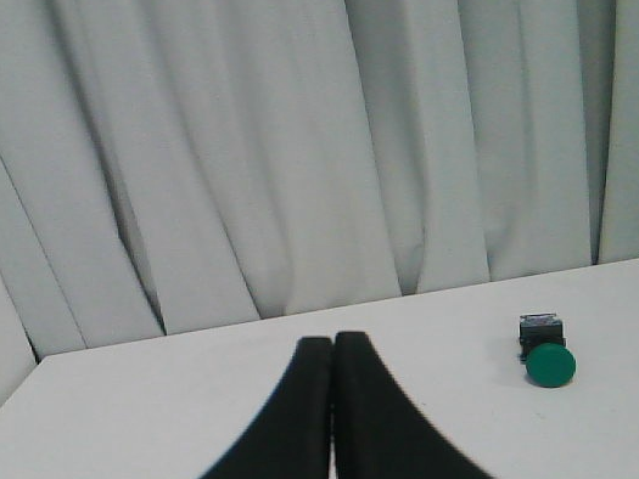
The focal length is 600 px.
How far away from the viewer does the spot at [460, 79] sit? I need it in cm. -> The z-distance from the camera to the spot at [460, 79] is 59.6cm.
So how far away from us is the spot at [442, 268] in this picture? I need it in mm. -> The depth of the spot at [442, 268] is 679mm.
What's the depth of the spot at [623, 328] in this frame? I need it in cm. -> Seen from the camera, the spot at [623, 328] lies at a depth of 55.5cm.
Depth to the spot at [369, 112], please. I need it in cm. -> The camera is separated from the spot at [369, 112] by 62.8cm.
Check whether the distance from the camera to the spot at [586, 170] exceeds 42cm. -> Yes
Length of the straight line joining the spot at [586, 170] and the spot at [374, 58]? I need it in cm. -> Measured in 3D, the distance from the spot at [586, 170] to the spot at [374, 58] is 26.2cm.
